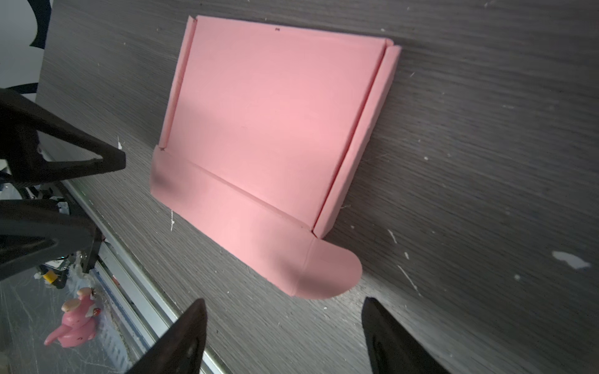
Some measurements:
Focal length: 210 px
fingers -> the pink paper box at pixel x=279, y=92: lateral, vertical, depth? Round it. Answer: left: 0 centimeters, up: 8 centimeters, forward: 8 centimeters
